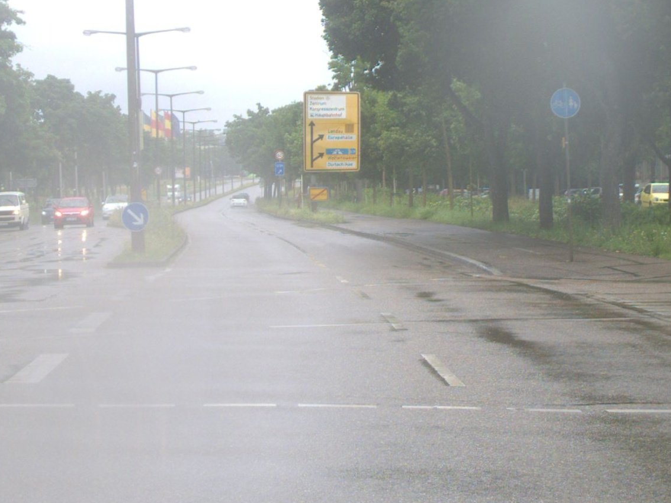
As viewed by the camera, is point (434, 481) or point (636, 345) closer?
point (434, 481)

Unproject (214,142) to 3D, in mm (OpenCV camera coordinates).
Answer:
(-2498, -2246, 41936)

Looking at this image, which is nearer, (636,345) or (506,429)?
(506,429)

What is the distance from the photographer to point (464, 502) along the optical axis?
10241mm

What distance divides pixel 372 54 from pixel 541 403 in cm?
5873

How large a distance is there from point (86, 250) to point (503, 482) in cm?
3144

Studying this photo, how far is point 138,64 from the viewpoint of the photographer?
137 feet

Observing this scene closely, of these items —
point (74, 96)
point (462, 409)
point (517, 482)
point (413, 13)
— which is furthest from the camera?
point (413, 13)

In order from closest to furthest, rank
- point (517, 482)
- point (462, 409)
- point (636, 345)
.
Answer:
point (517, 482), point (462, 409), point (636, 345)

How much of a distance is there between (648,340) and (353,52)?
4916 cm

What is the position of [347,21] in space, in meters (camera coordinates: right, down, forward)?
(0.42, -7.60, 67.42)

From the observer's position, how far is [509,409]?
46.6ft

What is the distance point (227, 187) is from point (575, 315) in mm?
19158

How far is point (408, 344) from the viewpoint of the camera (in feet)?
63.0

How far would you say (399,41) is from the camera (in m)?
69.9

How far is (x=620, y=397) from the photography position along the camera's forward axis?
14940 mm

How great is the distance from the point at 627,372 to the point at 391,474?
6299 millimetres

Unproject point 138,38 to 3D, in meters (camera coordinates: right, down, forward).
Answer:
(-4.04, -4.34, 41.55)

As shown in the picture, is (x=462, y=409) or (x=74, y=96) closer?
(x=462, y=409)

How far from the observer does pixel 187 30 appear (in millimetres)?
41571

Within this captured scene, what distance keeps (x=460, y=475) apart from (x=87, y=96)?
102ft

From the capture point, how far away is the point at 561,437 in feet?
43.1

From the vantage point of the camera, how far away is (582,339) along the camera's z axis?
64.4 feet
